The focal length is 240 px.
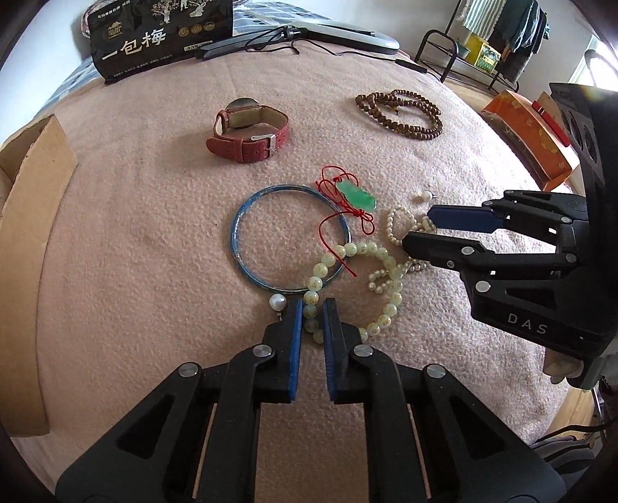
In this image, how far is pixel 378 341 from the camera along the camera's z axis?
4.61 inches

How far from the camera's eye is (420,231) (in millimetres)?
154

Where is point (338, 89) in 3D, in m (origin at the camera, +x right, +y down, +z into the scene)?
(0.033, -0.176, 0.231)

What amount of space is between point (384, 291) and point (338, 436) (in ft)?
0.28

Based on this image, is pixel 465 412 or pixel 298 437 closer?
pixel 465 412

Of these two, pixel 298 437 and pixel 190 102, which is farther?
pixel 190 102

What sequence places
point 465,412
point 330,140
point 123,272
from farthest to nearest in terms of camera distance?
point 330,140 → point 123,272 → point 465,412

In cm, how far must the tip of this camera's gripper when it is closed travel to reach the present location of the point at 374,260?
4.7

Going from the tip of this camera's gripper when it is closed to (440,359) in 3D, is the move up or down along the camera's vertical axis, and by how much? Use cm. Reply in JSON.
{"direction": "down", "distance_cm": 3.5}

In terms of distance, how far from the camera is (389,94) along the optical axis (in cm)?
24.3

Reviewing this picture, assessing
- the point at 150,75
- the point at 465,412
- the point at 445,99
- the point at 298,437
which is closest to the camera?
the point at 465,412

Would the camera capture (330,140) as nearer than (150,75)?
Yes

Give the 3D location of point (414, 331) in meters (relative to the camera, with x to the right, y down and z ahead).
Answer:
(0.061, 0.051, 0.122)

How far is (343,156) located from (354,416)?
174 mm

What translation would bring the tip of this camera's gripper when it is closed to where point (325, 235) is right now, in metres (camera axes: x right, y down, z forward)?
(0.009, -0.039, 0.010)

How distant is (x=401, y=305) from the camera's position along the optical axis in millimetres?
128

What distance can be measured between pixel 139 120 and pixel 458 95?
184.4 cm

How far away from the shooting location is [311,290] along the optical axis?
122 millimetres

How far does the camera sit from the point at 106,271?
10.7cm

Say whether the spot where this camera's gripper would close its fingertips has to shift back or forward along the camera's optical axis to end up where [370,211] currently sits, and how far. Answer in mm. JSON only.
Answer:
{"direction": "forward", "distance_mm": 23}

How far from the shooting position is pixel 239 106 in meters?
0.16

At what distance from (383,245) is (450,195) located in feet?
0.31

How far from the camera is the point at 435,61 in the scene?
1471mm

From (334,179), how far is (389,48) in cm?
43.6

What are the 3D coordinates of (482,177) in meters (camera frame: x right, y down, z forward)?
(0.190, -0.072, 0.204)

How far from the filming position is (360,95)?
0.22 meters

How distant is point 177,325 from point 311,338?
0.07 metres
